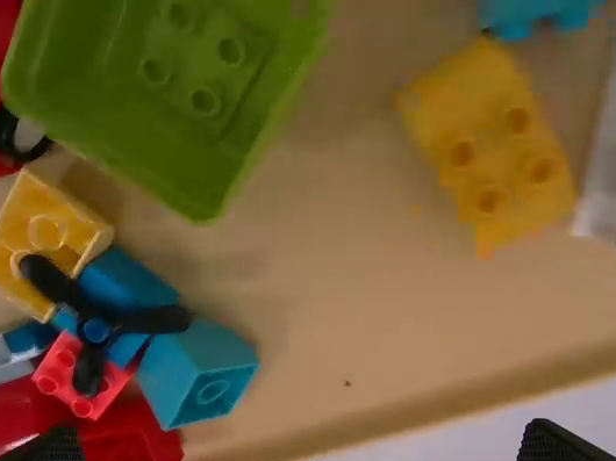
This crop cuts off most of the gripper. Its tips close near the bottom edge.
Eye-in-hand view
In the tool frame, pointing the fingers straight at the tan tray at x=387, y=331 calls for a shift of 35 mm right and 26 mm down.
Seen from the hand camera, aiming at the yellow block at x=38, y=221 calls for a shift up.
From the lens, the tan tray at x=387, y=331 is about 184 mm away.
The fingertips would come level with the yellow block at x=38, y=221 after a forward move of 83 mm.
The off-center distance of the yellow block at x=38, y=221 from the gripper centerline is 93 mm left.
